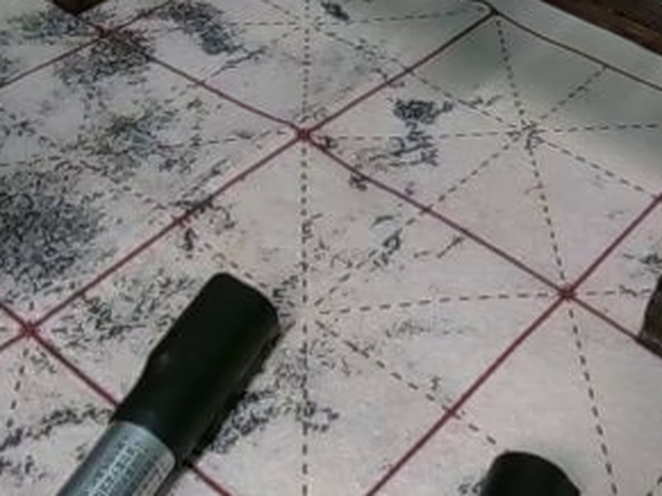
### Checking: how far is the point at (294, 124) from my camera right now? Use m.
0.30 m

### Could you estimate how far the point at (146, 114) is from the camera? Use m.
0.31 m

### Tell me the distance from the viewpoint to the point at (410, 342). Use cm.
23 cm

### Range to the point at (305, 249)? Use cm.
26 cm

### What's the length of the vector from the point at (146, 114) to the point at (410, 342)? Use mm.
128 mm

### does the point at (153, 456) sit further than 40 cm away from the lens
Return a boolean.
false

